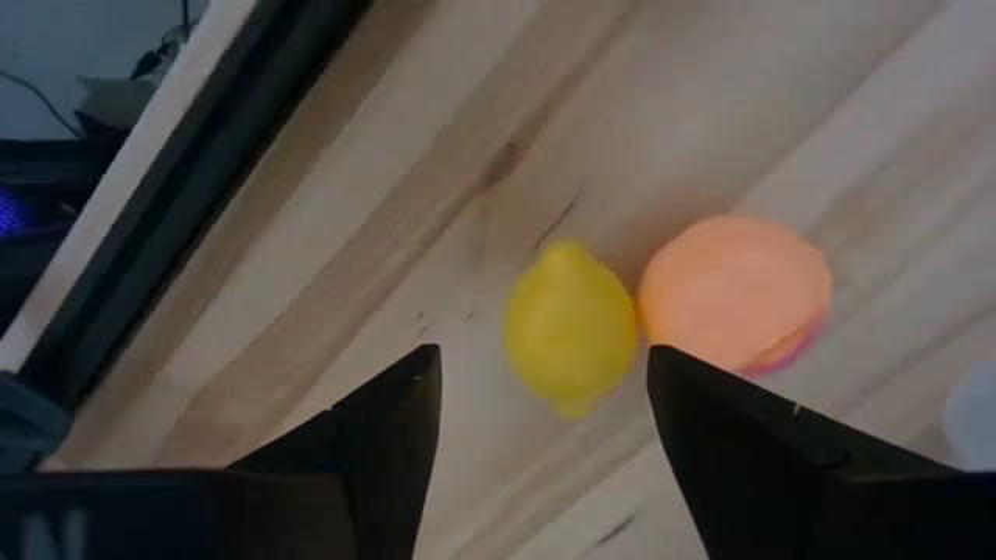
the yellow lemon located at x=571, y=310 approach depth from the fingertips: 3.8 centimetres.
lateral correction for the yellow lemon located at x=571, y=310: Right.
